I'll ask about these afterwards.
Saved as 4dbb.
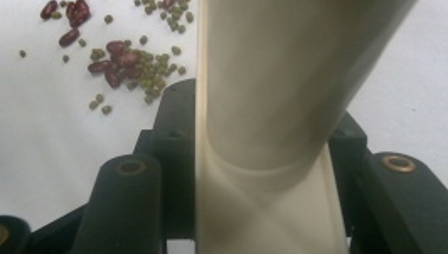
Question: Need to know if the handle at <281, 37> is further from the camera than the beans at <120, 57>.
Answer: No.

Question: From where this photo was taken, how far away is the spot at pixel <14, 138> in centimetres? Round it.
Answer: That's 23 cm.

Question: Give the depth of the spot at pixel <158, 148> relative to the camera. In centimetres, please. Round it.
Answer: About 8 cm.

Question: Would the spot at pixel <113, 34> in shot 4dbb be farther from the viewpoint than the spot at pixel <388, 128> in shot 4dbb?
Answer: Yes.

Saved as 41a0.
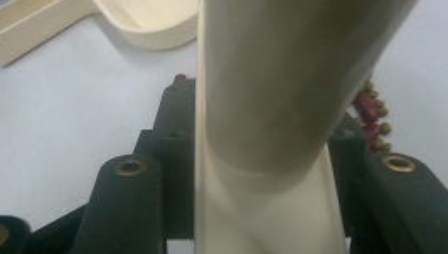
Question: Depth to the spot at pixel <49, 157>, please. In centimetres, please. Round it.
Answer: It's 19 cm away.

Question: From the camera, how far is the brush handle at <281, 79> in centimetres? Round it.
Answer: The camera is 6 cm from the brush handle at <281, 79>.

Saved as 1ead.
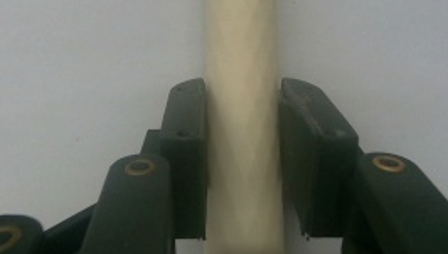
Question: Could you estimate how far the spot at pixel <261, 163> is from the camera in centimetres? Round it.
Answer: Around 9 cm.

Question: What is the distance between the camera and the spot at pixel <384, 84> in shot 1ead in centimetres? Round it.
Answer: The depth is 12 cm.

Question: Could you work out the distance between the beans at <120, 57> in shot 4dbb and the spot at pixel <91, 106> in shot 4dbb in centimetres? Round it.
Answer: Just about 3 cm.

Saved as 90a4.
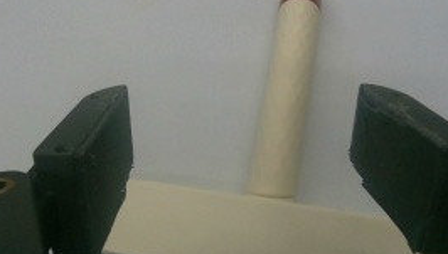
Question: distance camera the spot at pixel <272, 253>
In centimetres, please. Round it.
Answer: I'd estimate 15 cm.

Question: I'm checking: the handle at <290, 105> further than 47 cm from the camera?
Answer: No.

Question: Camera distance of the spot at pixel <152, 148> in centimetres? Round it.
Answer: The depth is 19 cm.

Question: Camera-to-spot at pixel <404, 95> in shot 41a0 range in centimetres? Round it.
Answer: The spot at pixel <404, 95> in shot 41a0 sits about 17 cm away.

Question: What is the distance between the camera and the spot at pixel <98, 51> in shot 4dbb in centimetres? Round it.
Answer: I'd say 23 cm.

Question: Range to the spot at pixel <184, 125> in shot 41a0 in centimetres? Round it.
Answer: About 9 cm.

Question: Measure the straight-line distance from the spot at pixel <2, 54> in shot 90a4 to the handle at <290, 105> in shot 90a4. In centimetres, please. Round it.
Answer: Best guess: 19 cm.

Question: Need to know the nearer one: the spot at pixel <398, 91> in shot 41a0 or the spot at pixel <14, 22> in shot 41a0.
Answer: Pretty sure it's the spot at pixel <398, 91> in shot 41a0.

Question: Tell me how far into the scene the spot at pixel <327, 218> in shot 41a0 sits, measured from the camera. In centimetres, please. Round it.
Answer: Maybe 7 cm.

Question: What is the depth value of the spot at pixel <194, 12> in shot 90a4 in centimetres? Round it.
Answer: Close to 24 cm.

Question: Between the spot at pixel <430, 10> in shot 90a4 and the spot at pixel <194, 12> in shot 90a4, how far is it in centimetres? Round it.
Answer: roughly 14 cm

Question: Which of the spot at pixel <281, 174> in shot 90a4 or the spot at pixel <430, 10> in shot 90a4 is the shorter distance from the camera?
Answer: The closer one is the spot at pixel <281, 174> in shot 90a4.

